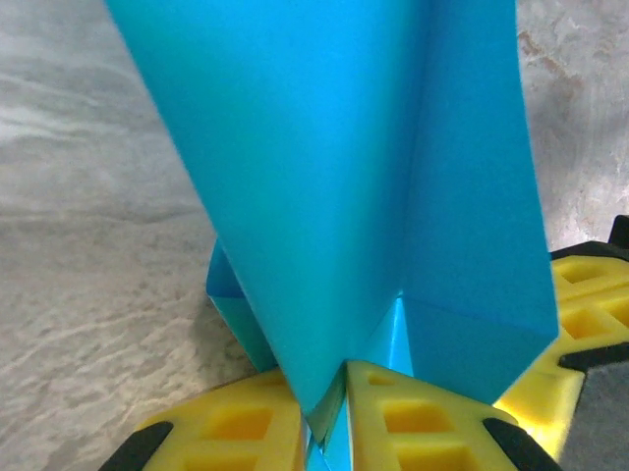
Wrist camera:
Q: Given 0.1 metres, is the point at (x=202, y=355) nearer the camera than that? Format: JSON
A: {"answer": true}
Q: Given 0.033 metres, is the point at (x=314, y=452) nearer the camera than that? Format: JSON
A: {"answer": false}
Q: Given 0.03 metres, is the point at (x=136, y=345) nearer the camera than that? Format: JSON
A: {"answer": false}
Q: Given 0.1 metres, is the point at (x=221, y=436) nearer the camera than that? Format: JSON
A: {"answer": true}
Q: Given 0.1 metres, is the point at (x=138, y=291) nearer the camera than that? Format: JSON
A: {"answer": true}
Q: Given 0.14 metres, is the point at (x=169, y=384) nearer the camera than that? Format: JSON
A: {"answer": true}
